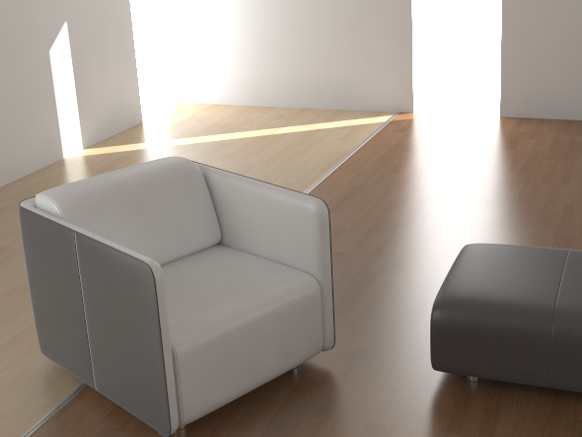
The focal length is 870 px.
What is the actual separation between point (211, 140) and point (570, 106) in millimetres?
2735

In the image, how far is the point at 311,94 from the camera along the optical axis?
24.0 ft

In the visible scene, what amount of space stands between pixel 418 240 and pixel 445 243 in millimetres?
140

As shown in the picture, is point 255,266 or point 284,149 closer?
point 255,266

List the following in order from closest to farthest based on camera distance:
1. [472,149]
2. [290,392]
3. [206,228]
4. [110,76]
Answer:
[290,392] → [206,228] → [472,149] → [110,76]

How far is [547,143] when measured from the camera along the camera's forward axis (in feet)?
19.7

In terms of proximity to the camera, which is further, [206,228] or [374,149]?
[374,149]

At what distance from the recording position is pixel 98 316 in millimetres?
3006

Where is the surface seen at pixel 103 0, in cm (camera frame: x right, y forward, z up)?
(-140, 654, 163)

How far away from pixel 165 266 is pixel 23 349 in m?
0.72

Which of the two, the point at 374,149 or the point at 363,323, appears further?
the point at 374,149

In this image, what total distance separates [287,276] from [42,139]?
3401 mm

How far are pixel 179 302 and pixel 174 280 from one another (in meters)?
0.20

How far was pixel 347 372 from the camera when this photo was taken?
3298 millimetres

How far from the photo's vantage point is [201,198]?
3516 mm

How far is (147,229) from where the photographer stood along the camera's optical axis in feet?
11.0

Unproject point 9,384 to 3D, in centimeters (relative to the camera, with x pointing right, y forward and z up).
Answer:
(-105, 338, -62)

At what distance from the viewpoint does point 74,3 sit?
623 centimetres

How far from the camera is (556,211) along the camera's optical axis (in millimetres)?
4741

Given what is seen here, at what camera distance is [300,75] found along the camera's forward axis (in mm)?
7292

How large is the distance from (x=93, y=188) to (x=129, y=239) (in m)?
0.23

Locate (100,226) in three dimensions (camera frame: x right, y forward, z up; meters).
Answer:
(-0.69, 3.23, -0.03)

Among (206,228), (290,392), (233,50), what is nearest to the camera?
(290,392)
